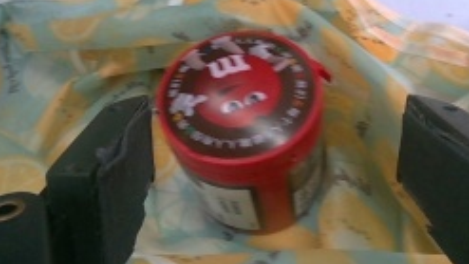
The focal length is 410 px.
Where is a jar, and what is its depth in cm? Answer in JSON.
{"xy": [243, 130], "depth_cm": 14.6}
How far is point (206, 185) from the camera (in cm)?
15.7
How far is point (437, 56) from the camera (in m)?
0.21
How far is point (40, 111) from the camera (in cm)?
23.8
